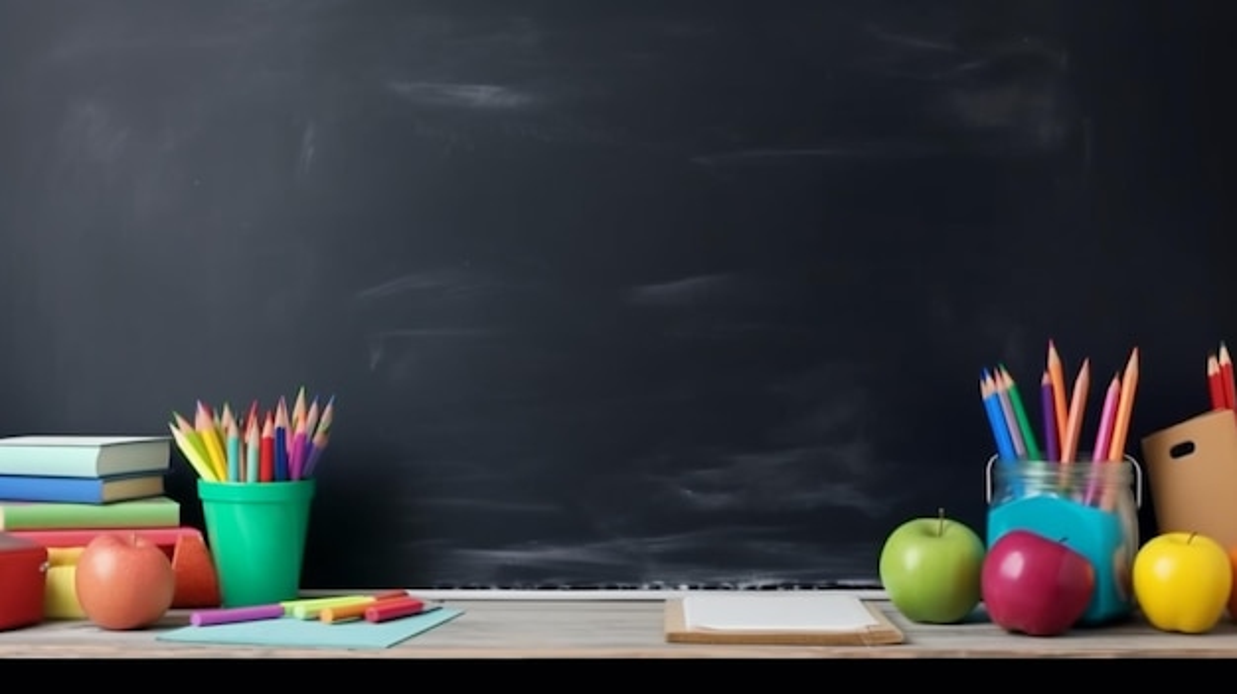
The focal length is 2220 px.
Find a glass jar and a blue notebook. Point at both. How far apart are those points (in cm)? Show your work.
Glass jar: pixel (1075, 519), depth ≈ 154.5 cm
Blue notebook: pixel (315, 631), depth ≈ 148.5 cm
Difference across the image ≈ 52.6 cm
Depth difference = 154.5 - 148.5 = 6.0 cm
Straight-line distance = sqrt(difference across the image^2 + depth difference^2) = sqrt(52.6^2 + 6.0^2) = 52.9 cm
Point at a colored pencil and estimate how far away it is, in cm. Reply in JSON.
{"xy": [1125, 408], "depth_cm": 157.5}
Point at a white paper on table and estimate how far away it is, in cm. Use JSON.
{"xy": [777, 611], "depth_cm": 154.5}
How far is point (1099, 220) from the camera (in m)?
1.697
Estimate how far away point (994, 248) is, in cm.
169.9
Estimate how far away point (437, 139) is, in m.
1.715
